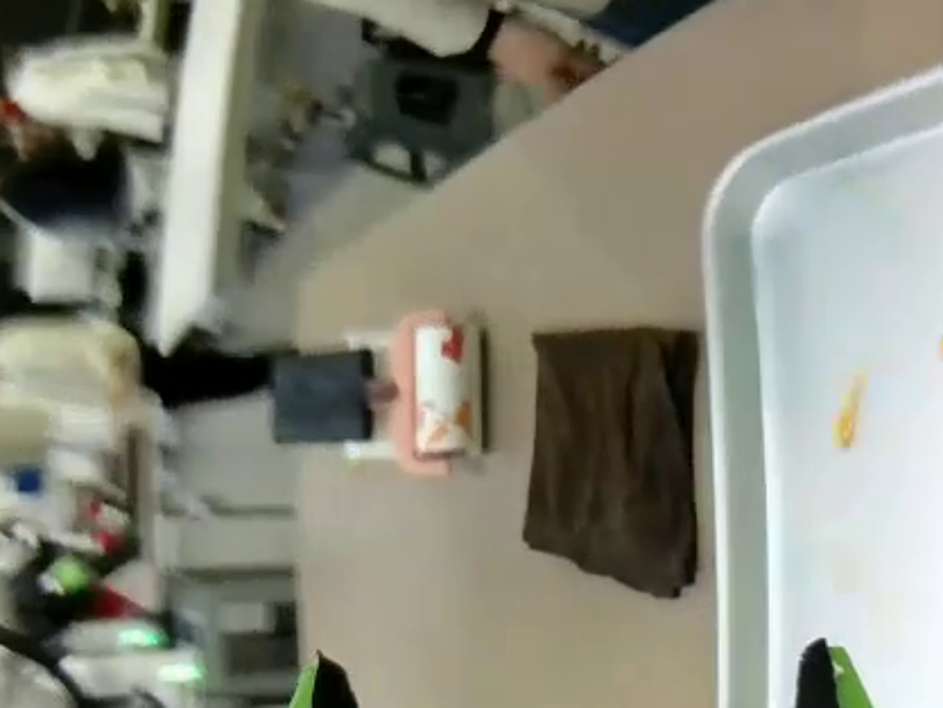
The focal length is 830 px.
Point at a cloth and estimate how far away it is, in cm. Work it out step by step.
Location: (613, 455)
Endpoints: (610, 577), (612, 328)
Size in the image = √((612 - 610)² + (577 - 328)²) = 249 px
Actual size ≈ 16.4 cm
Distance from the camera = focal length · actual size / size in the image = 830 · 16.4 / 249 = 54.7 cm
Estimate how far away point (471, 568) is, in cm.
69.5
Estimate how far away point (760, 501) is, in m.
0.434
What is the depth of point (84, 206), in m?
3.468
